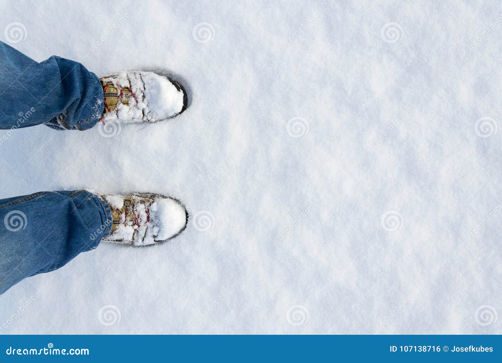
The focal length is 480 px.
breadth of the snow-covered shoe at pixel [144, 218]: 4.4in.
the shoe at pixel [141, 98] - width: 4.2in.
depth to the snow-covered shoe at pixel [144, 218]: 39.6in.
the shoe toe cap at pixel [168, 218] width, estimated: 3.5in.
